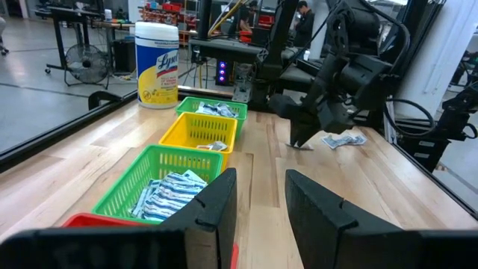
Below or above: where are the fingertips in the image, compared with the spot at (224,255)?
above
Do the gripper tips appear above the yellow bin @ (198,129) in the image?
no
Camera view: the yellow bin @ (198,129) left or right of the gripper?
left
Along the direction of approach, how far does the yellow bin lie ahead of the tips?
~15.6 inches
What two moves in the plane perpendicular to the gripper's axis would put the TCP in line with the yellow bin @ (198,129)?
4.1 inches left, 4.2 inches down
